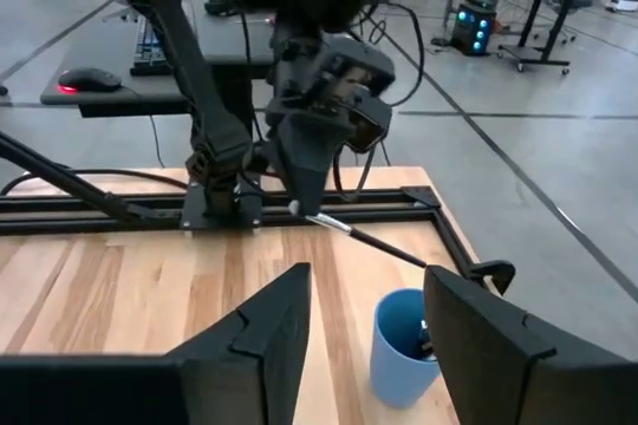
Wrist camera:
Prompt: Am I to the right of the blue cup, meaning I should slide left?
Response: No.

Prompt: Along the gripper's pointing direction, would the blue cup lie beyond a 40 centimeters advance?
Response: No.

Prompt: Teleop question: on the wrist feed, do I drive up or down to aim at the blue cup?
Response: Down.

